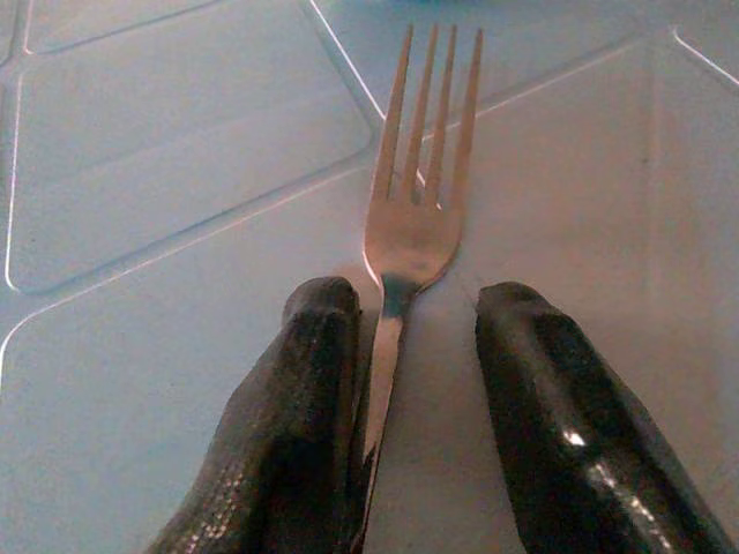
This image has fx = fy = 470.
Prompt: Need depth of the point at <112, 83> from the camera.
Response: 15.4cm

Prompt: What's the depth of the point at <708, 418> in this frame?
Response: 9.2cm

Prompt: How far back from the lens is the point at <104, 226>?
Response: 12.6cm

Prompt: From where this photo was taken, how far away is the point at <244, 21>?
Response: 16.8cm

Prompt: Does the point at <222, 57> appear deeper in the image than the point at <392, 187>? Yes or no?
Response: Yes

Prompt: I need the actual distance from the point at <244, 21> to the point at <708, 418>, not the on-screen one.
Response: 18.1cm

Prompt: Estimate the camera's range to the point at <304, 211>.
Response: 12.5cm

